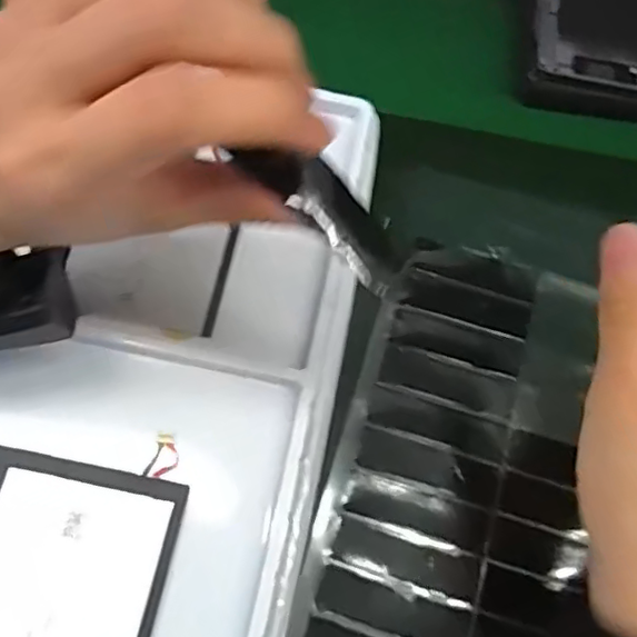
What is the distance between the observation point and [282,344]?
0.321m

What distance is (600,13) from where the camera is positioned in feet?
1.404

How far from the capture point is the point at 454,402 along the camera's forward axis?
1.170 ft

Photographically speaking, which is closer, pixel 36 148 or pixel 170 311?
pixel 36 148

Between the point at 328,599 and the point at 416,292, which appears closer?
the point at 328,599

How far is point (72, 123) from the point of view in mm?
157

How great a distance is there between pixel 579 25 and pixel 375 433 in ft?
0.953

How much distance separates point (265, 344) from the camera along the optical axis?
1.058 ft

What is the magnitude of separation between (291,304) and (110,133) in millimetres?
180

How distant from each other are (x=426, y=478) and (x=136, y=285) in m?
0.171

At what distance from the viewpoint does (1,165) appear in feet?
0.542

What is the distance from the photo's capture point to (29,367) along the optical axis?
12.65 inches

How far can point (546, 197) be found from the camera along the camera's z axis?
399 millimetres

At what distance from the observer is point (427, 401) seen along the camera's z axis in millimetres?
356

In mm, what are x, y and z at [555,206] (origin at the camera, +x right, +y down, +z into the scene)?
(139, -66, 397)

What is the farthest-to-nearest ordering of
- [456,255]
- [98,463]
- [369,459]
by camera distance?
[456,255]
[369,459]
[98,463]

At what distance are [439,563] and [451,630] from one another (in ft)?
0.093

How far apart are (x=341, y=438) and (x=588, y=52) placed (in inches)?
11.10

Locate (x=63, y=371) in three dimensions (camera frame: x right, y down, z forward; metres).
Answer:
(-0.118, 0.024, 0.321)

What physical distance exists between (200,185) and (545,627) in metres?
0.246

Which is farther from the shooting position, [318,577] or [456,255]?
[456,255]

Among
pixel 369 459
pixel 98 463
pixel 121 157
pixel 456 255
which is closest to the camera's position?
pixel 121 157

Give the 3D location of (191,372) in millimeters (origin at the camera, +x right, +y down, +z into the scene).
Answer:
(-59, 25, 321)
